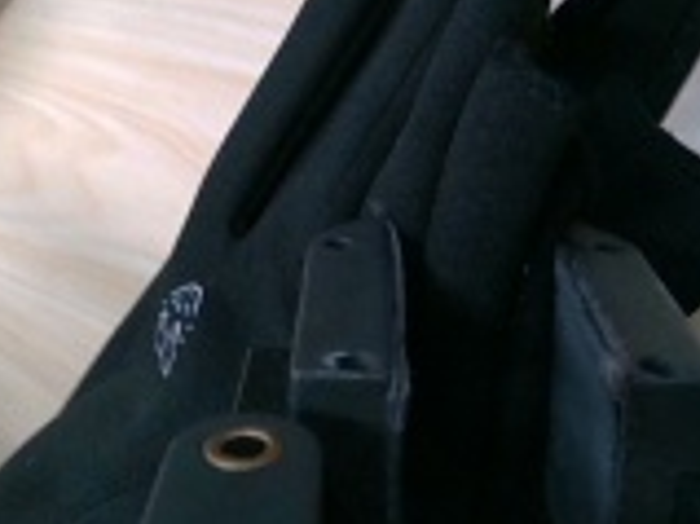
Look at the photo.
- How far does the black glove at (407,46) lie from the point of view of this shot?
Options: 5 in | 3 in | 9 in | 2 in
- 5 in
- Which one is deeper in the image, point (609,438) or point (257,217)?
Options: point (257,217) | point (609,438)
- point (257,217)
- In terms of depth, which comes first from the camera: point (600,433) or point (28,182)?
Options: point (600,433) | point (28,182)
- point (600,433)
- How long would a straight line from point (24,72) to the black glove at (407,46) be?
Options: 15 in | 10 in
- 10 in
- Point (24,72) is how far from the camera?
Options: 8 in | 24 in | 14 in | 5 in
- 14 in
- the depth at point (33,407)?
Options: 7 in | 5 in | 10 in
- 10 in
- Determine whether point (147,160) is located at a distance greater than 20 in from the camera.
Options: No | Yes
- No
- What is the true 3D distance from point (28,182) to point (33,407)?
Options: 5 in | 2 in | 3 in
- 3 in
